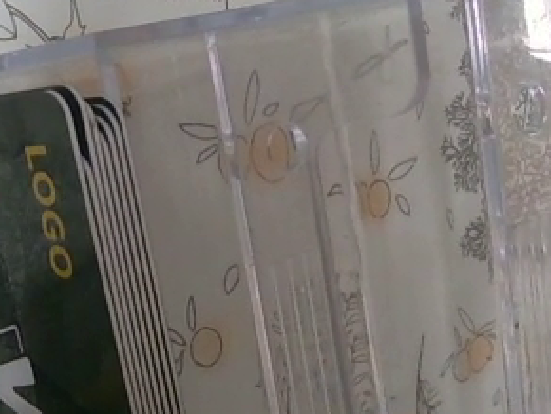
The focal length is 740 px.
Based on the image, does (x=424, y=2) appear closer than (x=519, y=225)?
Yes

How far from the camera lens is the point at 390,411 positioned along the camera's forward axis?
194 mm

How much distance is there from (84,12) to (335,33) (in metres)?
0.064

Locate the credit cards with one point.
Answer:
(35, 272)

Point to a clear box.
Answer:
(500, 196)

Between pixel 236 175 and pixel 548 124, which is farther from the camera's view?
pixel 548 124

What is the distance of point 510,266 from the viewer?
22.5 centimetres

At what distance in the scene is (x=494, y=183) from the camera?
0.712 ft

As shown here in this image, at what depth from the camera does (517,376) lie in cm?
23.1

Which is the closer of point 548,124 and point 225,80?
point 225,80

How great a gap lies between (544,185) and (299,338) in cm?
10.5

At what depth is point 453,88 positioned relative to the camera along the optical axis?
20.2 centimetres

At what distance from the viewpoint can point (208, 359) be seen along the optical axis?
0.510ft

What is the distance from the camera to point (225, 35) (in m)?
0.152

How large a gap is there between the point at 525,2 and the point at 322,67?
8.5 centimetres

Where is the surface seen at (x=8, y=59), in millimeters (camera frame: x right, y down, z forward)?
(-45, -25, 121)

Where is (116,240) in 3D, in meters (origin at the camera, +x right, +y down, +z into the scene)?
(-0.017, 0.004, 0.078)

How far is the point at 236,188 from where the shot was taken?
15.7 cm

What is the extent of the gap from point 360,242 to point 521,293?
0.239ft
